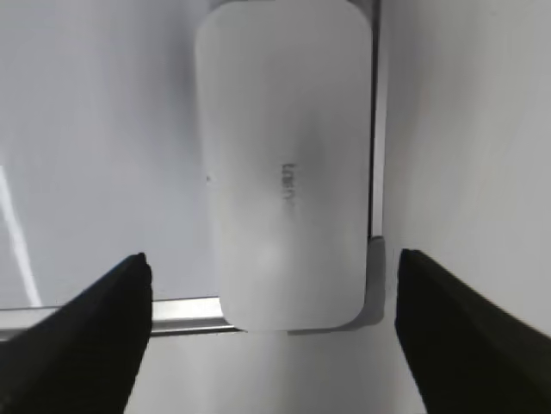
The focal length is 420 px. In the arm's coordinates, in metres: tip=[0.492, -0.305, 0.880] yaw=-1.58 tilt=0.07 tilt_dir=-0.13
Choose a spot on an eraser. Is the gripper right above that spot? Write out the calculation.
Eraser: at (284, 165)
Going straight down, the gripper lands at: (270, 213)
Offset right in the picture ~ 0.006 m
Offset up in the picture ~ 0.019 m
Picture right, in the arm's axes = (cos(yaw), sin(yaw)) = (cos(-1.58), sin(-1.58)) = (-0.009, -1.000)
Picture up, in the arm's axes = (-sin(yaw), cos(yaw)) = (1.000, -0.009)
Move = offset right * picture right + offset up * picture up = 0.006 * (-0.009, -1.000) + 0.019 * (1.000, -0.009) = (0.019, -0.006) m
New position = tip + move = (0.492, -0.305) + (0.019, -0.006) = (0.511, -0.311) m
Length of the move = sqrt(0.019**2 + (-0.006)**2) = 0.01992 m
Lined up (within 0.02 m)? 0.01992 < 0.02, so yes
